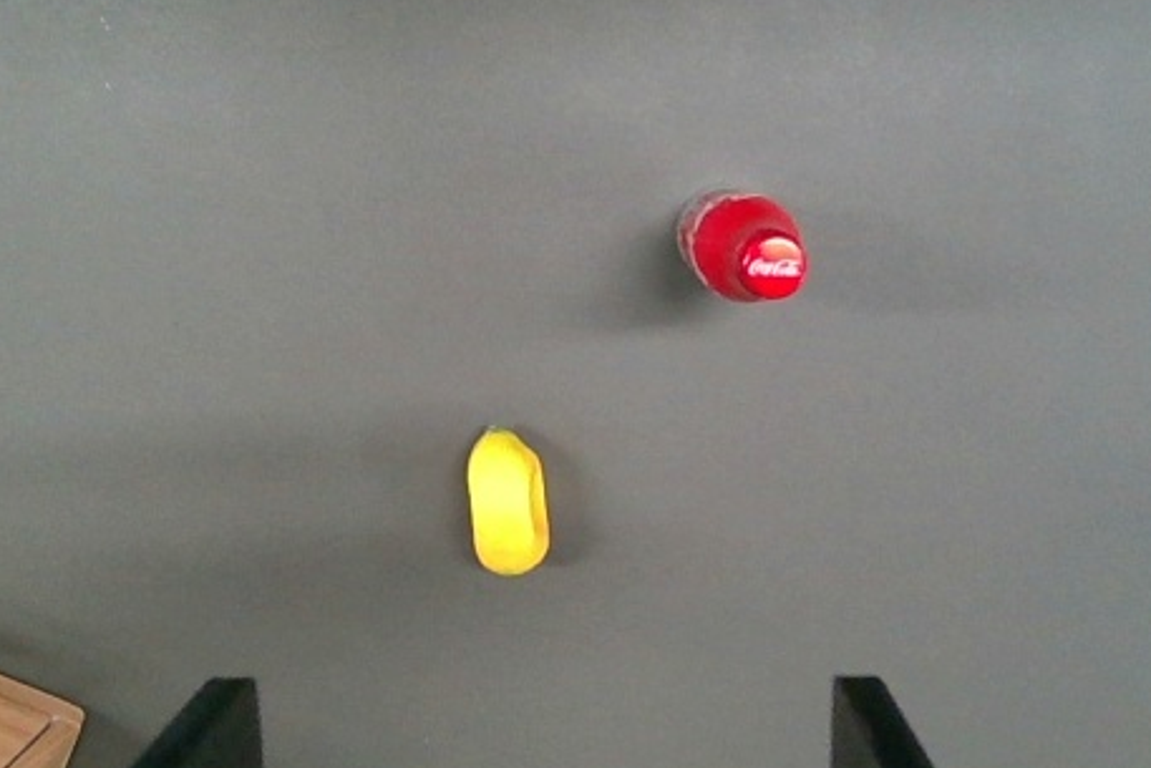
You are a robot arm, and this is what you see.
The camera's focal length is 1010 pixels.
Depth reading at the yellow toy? Around 0.555m.
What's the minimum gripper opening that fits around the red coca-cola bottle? Around 0.054m.
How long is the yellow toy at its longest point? Around 0.084m.
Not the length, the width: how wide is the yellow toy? Around 0.039m.
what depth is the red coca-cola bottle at Around 0.455m.
